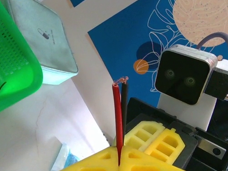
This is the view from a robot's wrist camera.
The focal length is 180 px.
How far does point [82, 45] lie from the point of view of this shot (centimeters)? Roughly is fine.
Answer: 76cm
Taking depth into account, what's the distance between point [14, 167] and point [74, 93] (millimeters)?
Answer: 359mm
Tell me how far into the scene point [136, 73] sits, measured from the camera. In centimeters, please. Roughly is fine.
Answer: 74cm
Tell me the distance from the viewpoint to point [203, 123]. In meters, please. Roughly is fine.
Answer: 0.16m
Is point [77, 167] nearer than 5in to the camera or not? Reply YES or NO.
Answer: YES
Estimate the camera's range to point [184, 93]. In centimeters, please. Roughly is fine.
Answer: 15cm
